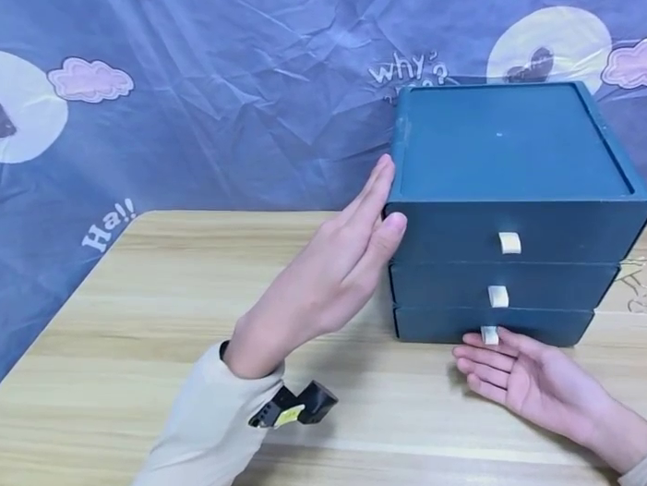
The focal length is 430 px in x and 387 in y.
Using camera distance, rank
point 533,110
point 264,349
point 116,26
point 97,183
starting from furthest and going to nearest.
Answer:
point 97,183
point 116,26
point 533,110
point 264,349

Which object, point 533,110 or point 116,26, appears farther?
point 116,26

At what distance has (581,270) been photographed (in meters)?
0.325

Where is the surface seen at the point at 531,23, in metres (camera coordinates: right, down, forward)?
(0.208, -0.245, 0.399)

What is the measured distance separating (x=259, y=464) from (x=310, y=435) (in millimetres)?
50

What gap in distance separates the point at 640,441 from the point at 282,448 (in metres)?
0.299

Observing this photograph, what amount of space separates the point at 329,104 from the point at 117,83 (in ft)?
0.797

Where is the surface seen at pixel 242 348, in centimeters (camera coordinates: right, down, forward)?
(-5.1, 7.5, 28.8)

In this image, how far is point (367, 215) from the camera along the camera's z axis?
11.56 inches

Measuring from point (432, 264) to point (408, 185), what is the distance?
80 millimetres

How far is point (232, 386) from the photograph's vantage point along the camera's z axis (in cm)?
27.9

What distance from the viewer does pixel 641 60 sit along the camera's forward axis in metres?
0.398

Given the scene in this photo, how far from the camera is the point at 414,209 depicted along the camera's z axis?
30.6 centimetres

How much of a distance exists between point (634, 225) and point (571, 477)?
0.790 feet

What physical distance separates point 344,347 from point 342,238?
0.231 metres

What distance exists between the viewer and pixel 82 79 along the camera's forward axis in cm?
52.8

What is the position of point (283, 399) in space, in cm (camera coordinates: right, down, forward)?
(-2.6, 12.0, 30.4)

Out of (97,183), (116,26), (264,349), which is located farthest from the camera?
(97,183)

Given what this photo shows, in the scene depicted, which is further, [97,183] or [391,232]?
[97,183]

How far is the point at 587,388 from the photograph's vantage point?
0.330 meters

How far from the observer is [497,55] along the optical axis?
431 mm

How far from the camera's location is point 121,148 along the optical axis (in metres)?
0.602

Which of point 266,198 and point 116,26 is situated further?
point 266,198
